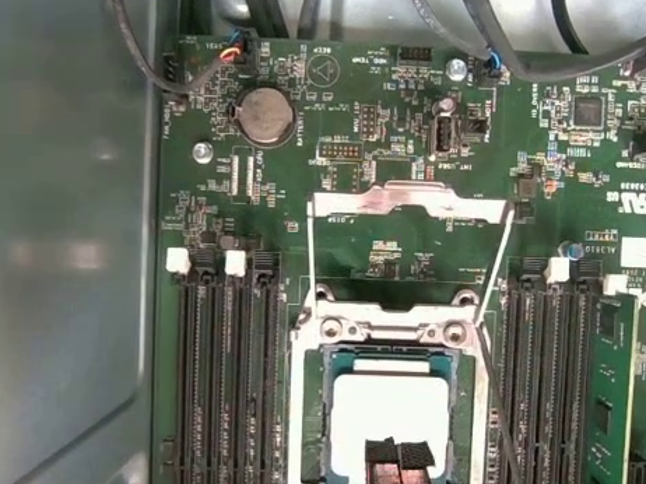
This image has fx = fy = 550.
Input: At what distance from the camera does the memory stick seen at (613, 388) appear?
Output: 0.186 metres
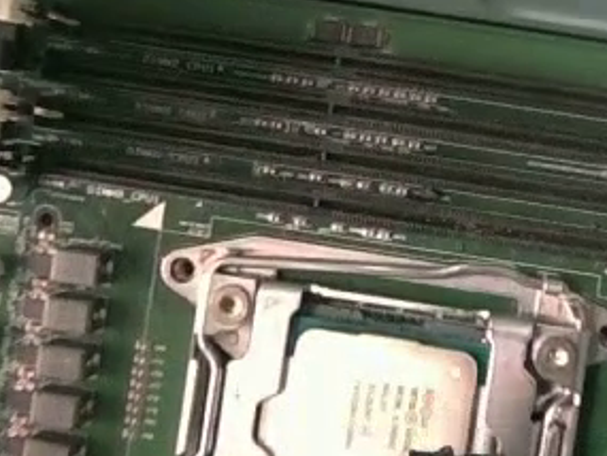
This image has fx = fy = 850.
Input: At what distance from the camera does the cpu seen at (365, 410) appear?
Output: 0.181 metres
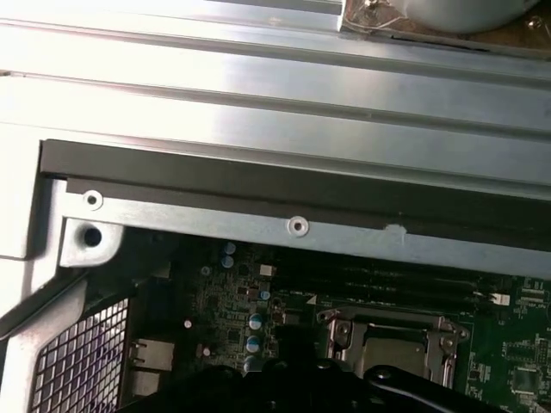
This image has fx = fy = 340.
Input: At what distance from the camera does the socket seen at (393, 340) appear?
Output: 0.223 metres
